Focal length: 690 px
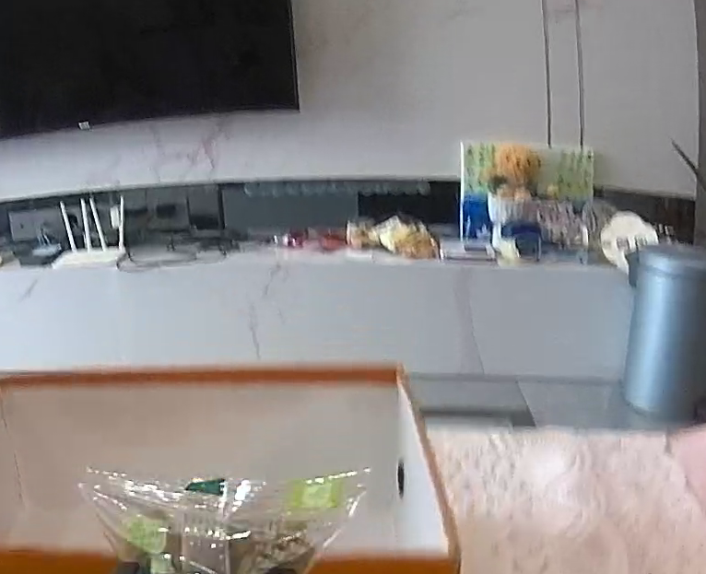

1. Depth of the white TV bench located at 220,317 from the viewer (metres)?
~1.76 m
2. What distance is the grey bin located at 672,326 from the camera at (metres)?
~1.52 m
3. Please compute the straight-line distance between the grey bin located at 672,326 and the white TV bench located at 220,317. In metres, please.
~1.13 m
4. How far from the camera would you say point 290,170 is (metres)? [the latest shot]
~1.91 m
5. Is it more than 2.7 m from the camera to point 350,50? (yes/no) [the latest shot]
No
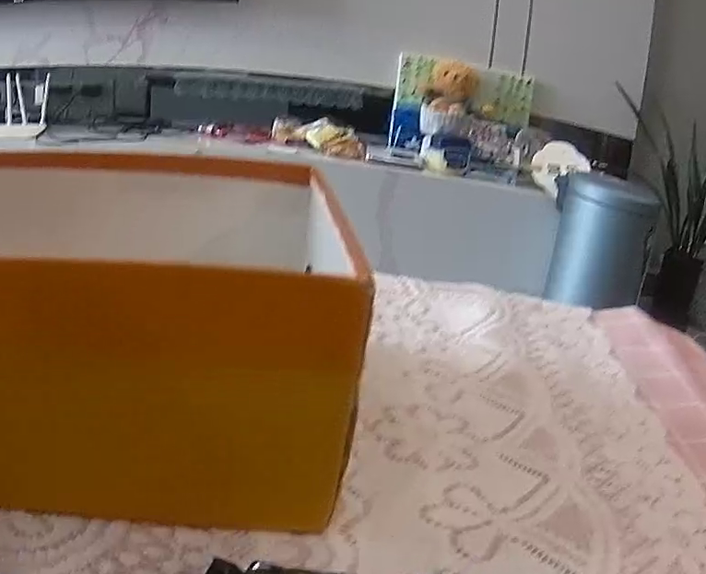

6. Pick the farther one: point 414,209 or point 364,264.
Point 414,209
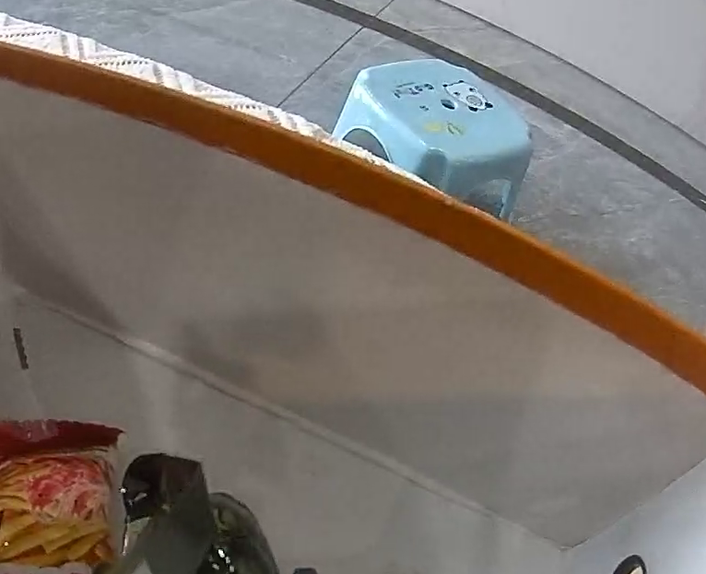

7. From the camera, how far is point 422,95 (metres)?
~0.85 m
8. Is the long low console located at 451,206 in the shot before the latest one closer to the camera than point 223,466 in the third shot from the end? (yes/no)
No
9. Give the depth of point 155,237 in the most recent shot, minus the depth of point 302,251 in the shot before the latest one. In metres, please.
-0.26 m
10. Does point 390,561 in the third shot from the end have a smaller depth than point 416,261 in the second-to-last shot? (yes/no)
Yes
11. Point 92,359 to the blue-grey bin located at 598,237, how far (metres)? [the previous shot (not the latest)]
~1.49 m
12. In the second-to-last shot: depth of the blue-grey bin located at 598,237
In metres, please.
~1.56 m
